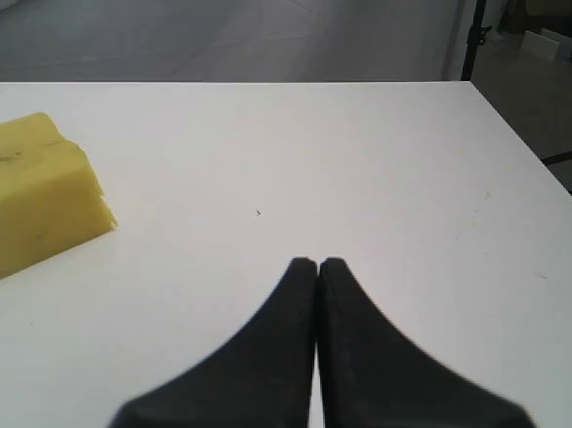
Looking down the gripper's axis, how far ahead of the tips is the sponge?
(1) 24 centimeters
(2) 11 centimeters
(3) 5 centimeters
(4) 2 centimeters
(1) 24 centimeters
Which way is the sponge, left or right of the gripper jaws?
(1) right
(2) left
(2) left
